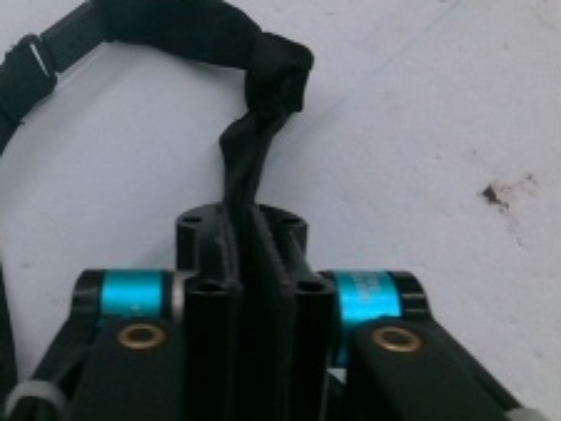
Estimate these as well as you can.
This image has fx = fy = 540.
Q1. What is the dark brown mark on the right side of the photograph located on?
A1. The dark brown mark is on the pale surface.

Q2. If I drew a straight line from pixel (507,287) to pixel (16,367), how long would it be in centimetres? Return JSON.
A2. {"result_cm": 9.8}

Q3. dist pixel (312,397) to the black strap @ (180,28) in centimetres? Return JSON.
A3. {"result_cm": 9.6}

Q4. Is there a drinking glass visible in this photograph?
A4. No, there is no drinking glass visible in this photograph.

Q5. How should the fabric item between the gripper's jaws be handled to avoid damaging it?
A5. It should be held with gentle pressure and moved slowly, so that the cloth is neither stretched nor snagged.

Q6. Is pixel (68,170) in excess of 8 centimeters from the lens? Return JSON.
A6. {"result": true}

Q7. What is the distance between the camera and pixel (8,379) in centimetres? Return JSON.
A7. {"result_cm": 8.6}

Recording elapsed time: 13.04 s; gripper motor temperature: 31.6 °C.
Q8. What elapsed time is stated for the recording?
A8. The stated elapsed time for the recording is 13.04 s.

